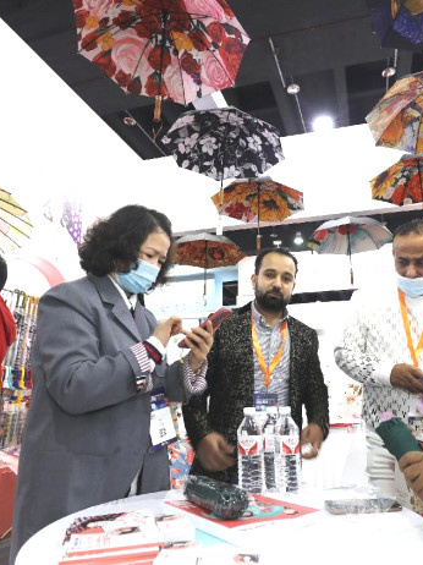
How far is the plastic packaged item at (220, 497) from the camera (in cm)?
127.2
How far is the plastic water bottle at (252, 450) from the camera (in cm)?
166.5
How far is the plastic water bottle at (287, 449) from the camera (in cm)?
166.0
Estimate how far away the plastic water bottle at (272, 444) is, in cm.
165.6
